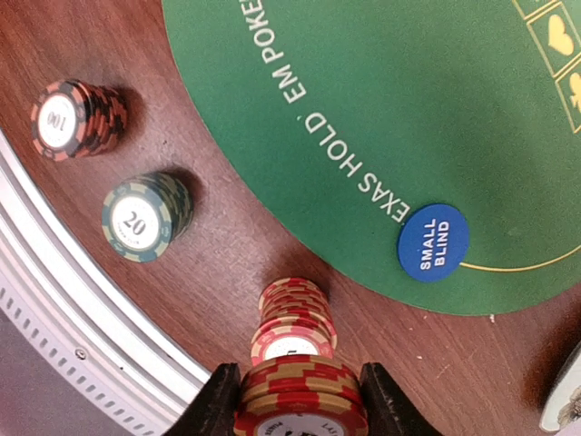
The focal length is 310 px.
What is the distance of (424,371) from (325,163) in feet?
0.57

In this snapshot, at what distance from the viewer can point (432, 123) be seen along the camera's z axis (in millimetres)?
155

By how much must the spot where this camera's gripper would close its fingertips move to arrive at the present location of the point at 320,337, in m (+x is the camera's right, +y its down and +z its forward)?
(0.010, 0.002, 0.043)

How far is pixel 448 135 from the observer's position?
0.16m

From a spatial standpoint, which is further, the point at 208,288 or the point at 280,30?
the point at 208,288

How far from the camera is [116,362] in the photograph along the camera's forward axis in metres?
0.19

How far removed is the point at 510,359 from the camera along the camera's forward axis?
208 millimetres

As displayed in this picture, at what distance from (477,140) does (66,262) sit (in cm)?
27.6

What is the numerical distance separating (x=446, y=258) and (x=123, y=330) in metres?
0.22

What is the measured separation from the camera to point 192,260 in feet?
0.56

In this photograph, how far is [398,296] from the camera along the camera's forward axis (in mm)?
180

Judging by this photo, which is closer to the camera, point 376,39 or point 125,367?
point 376,39

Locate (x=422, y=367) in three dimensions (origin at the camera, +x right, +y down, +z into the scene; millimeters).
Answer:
(97, 115, 201)

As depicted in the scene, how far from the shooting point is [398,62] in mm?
146

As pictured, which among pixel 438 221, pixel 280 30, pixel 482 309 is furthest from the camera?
pixel 482 309

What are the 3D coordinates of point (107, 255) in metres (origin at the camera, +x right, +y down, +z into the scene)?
(-0.119, 0.025, 0.170)

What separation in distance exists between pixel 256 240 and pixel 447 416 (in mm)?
244

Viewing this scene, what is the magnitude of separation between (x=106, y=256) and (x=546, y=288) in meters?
0.33

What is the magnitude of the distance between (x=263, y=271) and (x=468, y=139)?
14.4 cm

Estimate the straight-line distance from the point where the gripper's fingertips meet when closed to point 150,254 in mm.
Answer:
92

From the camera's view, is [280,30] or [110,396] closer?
[280,30]

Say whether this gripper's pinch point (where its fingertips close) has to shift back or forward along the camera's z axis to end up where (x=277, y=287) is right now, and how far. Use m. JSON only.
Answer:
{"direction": "forward", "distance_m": 0.080}

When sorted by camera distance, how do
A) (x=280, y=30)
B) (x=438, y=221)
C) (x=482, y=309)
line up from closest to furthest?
(x=280, y=30) < (x=438, y=221) < (x=482, y=309)

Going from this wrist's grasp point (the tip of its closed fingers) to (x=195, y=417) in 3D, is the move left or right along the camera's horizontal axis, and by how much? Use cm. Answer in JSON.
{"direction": "left", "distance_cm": 2.5}

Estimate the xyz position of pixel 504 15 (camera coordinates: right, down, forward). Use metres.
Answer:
(0.135, -0.129, 0.138)

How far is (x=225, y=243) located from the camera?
0.558 feet

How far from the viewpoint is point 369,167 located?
160 millimetres
